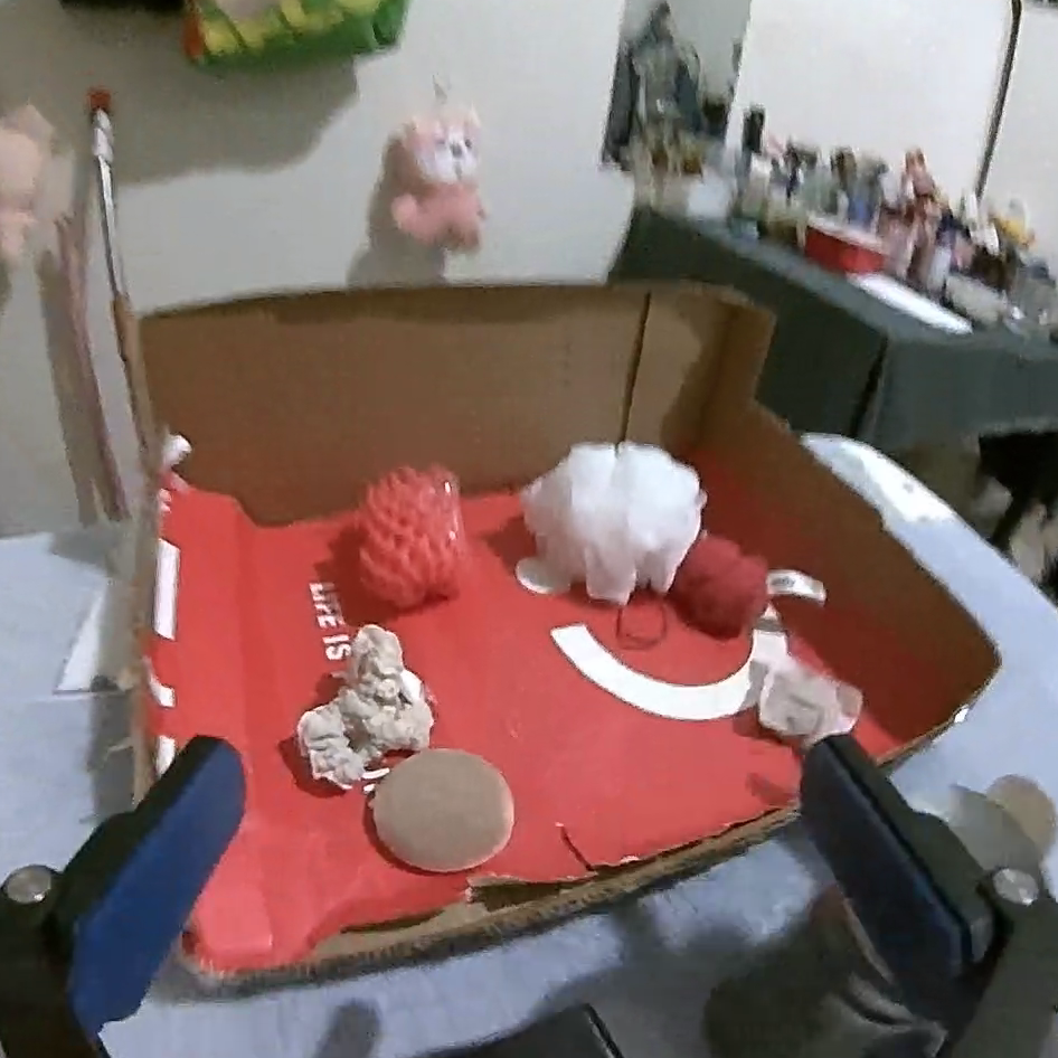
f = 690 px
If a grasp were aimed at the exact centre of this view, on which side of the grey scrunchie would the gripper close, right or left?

right

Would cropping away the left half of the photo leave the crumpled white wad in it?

yes

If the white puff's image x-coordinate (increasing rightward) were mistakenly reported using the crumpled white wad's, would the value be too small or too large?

too large

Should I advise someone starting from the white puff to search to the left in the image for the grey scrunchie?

yes

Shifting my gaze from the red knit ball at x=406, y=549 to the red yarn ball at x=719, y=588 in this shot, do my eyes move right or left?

right

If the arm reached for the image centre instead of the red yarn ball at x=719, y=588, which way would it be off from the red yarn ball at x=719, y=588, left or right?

left

